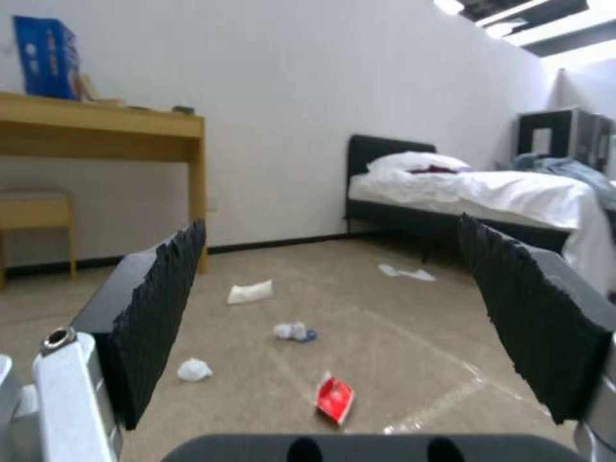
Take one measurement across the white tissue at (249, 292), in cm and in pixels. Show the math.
Real size ≈ 24.1 cm
Edge pixels: (228, 296), (272, 289)
Size in pixels = √((272 - 228)² + (296 - 289)²) = 45 px
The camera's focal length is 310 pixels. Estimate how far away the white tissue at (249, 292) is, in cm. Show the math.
Depth = focal length × real size / size in pixels = 310 × 24.1 / 45 = 166.0 cm
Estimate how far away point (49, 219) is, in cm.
180.5
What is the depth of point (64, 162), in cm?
202.6
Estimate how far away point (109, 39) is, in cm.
205.4
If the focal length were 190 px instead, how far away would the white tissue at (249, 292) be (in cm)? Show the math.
Depth = focal length × real size / size in pixels = 190 × 24.1 / 45 = 101.8 cm
